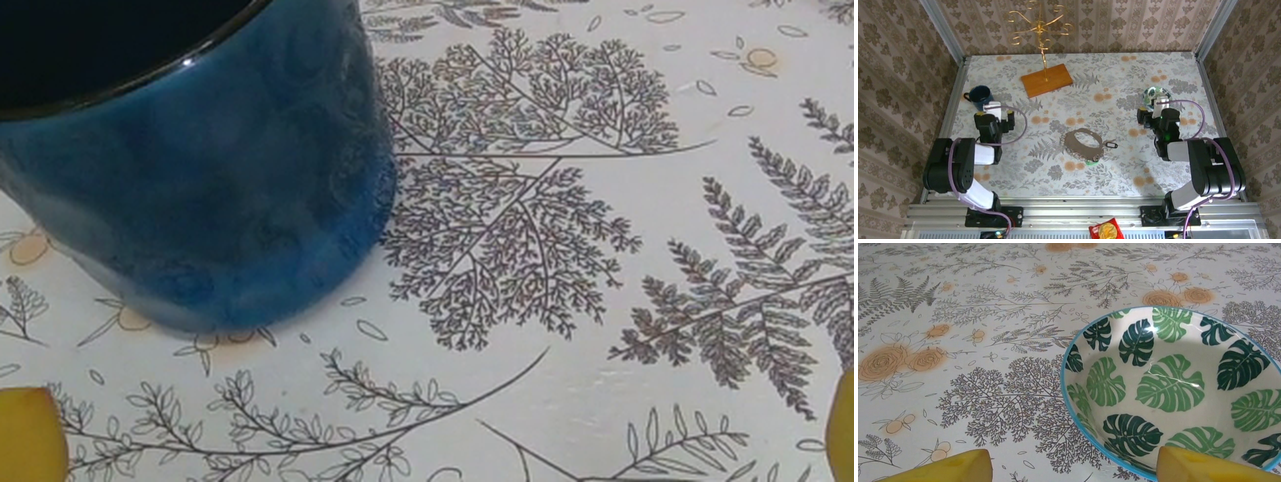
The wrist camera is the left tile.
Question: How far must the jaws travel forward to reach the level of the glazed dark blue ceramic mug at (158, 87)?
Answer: 4.4 centimeters

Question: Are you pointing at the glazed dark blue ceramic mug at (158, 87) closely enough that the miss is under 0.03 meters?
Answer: no

